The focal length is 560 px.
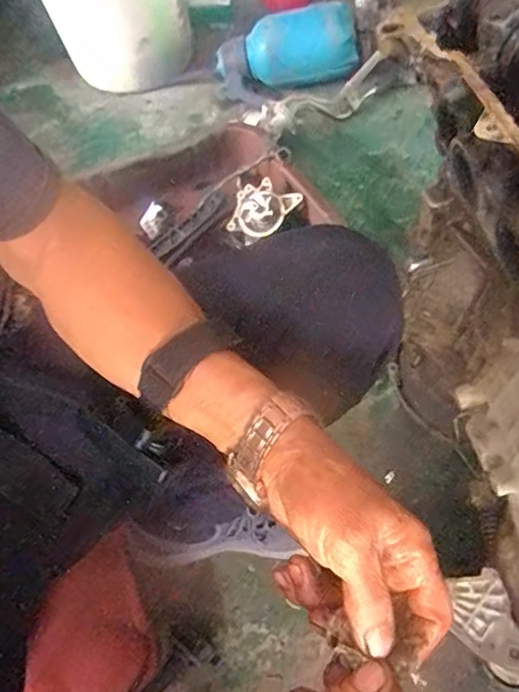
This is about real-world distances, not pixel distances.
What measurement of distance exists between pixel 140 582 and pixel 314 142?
0.82m

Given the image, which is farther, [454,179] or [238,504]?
[238,504]

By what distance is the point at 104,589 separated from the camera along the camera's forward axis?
2.132 feet

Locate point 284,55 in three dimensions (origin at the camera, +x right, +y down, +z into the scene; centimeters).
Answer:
(5.8, -58.1, 115.6)

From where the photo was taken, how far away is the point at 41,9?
119.1cm

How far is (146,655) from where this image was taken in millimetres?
615

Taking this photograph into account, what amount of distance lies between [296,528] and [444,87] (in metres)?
0.28

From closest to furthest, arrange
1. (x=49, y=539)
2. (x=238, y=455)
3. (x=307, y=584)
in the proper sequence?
(x=307, y=584) < (x=238, y=455) < (x=49, y=539)

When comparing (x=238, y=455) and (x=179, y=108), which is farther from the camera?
(x=179, y=108)

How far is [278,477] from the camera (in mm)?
295

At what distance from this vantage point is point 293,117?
43.05 inches

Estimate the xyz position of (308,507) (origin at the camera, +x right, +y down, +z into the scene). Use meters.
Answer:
(0.025, 0.078, 0.267)

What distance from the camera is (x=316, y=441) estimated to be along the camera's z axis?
293 millimetres

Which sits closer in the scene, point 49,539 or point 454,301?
point 49,539

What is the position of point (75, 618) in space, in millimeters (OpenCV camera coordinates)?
(-196, 299, 632)

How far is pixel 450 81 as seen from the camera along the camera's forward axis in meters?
0.34

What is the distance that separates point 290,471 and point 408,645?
10.1cm

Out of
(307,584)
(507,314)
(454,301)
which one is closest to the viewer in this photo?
(307,584)

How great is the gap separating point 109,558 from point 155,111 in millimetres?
897

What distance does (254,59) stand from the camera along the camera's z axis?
1.15 metres

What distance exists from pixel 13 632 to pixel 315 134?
967mm

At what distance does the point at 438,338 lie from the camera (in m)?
0.58

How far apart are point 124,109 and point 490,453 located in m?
1.04
